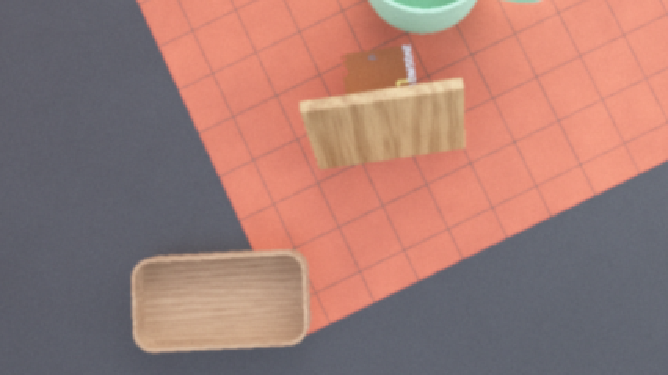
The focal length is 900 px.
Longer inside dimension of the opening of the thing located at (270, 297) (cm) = 11
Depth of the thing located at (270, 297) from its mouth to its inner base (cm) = 2
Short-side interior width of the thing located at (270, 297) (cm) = 5
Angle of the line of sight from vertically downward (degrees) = 5
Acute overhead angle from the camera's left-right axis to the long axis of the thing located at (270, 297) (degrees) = 3
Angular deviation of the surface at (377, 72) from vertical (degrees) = 90
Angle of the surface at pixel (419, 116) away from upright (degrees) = 26
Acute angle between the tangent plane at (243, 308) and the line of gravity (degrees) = 90
